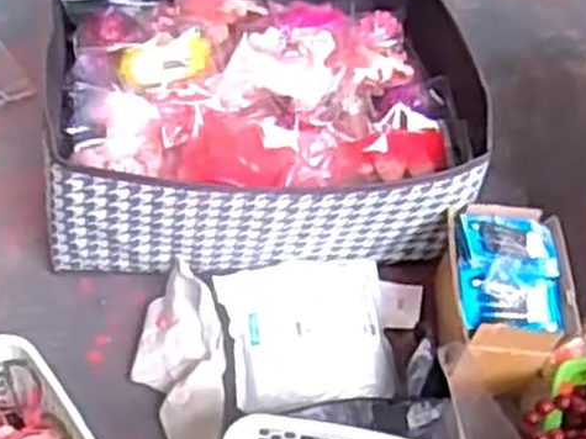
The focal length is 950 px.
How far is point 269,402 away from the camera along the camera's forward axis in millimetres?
866

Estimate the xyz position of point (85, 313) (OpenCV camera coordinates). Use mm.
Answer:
(-206, 94, 936)

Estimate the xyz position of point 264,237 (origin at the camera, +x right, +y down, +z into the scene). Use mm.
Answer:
(-27, 17, 891)

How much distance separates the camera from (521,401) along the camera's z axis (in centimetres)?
94.4

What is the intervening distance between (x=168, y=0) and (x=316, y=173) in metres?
0.28

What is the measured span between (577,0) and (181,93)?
0.69 meters

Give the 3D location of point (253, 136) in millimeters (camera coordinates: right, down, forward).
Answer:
(-38, -78, 890)

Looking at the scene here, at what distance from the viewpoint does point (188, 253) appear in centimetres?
91.5

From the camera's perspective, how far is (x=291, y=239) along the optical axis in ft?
2.98

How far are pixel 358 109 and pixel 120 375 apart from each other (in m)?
0.35

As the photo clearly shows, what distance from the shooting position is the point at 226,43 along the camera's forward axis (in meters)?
0.99

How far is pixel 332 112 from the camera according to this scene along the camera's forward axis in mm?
950

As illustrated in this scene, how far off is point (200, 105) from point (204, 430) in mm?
303

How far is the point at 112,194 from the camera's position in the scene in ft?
2.69

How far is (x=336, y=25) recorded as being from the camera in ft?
3.45

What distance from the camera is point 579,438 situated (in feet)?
2.61

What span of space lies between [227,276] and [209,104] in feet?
0.56

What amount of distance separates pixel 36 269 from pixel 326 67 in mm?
365
